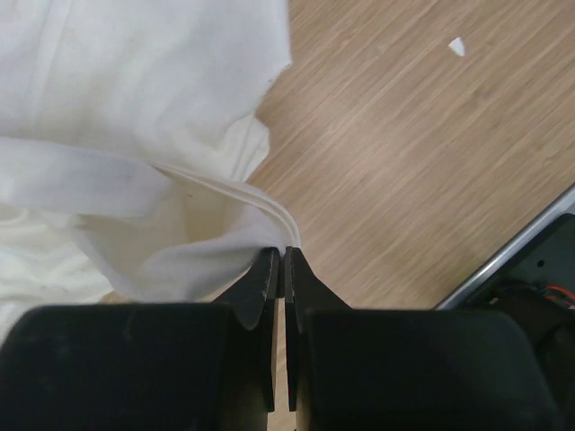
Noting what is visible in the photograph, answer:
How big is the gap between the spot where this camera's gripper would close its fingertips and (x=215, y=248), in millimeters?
33

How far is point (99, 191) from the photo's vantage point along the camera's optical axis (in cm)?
17.3

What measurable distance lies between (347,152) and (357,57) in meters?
0.067

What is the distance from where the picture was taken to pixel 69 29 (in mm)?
209

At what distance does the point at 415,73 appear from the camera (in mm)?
256

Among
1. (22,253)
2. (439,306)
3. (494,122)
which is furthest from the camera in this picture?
(439,306)

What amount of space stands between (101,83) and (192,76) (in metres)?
0.057

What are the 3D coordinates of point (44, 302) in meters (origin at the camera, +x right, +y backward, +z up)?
(-0.177, -0.252, -0.063)

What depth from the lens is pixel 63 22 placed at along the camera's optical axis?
8.14 inches

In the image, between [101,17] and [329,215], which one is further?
[329,215]

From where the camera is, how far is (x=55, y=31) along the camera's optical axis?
20.7 cm

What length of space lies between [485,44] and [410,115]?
76mm

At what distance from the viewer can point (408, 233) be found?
0.283 metres

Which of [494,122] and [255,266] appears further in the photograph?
[494,122]

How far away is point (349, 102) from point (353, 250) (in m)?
0.113

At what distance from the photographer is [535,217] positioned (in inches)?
11.60

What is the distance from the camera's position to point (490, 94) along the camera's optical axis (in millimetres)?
266

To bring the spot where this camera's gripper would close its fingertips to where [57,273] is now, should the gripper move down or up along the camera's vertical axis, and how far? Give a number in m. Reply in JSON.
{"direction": "down", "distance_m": 0.023}

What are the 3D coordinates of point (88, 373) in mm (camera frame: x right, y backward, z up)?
(-18, -31, -14)

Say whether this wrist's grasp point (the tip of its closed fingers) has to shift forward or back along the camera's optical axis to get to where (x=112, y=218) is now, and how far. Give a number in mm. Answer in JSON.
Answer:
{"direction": "forward", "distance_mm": 33}

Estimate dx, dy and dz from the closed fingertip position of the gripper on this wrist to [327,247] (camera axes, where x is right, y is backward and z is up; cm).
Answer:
(3.3, -12.8, -0.7)

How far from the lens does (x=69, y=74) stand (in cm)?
21.5

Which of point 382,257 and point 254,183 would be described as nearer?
point 254,183

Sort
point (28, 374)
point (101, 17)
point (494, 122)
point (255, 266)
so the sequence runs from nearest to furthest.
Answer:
point (28, 374), point (255, 266), point (101, 17), point (494, 122)

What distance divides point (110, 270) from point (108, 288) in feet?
0.275

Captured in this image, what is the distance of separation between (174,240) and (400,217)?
0.175m

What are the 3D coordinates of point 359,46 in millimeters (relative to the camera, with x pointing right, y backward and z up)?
(50, -248, 120)
